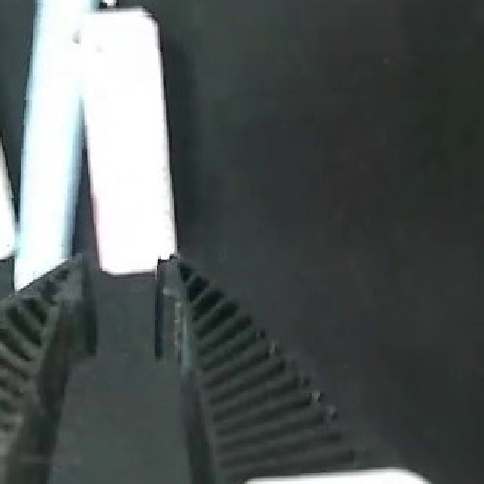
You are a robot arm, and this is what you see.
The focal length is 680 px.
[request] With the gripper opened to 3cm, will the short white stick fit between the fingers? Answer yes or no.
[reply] yes
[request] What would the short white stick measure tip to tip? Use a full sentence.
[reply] Based on the photo, the length of the short white stick is estimated at 6.0cm.
